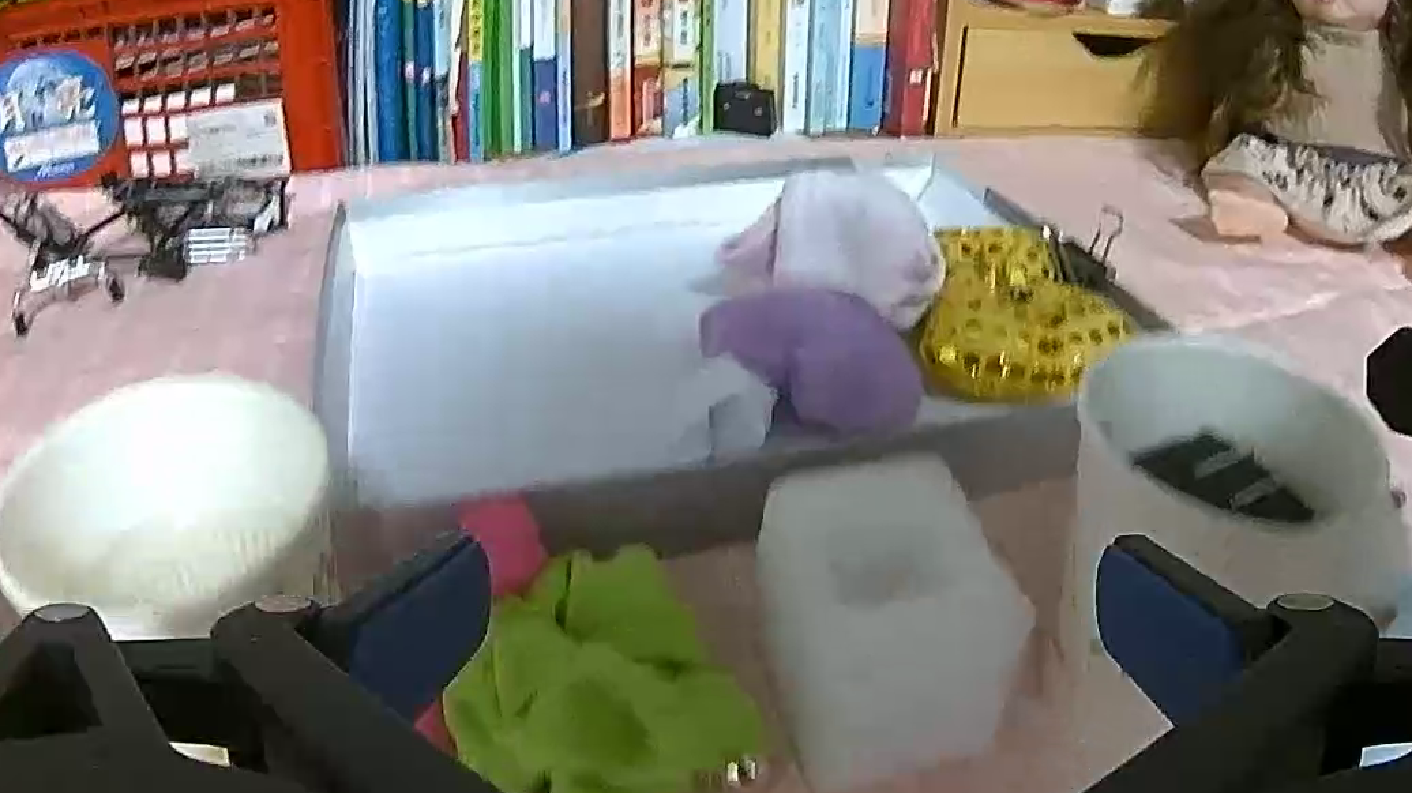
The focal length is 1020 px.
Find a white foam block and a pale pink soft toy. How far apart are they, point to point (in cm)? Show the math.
White foam block: at (881, 620), depth: about 20.4 cm
Pale pink soft toy: at (847, 245), depth: about 36.8 cm
Gap across the image: about 8.6 cm
Depth gap = 36.8 - 20.4 = 16.4 cm
Total distance = sqrt(gap across the image^2 + depth gap^2) = sqrt(8.6^2 + 16.4^2) = 18.5 cm
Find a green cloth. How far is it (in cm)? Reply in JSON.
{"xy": [603, 681], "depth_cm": 19.0}
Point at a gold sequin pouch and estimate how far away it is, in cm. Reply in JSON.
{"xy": [1010, 327], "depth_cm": 35.6}
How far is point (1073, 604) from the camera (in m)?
0.229
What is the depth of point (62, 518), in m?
0.166
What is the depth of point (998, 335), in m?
0.351
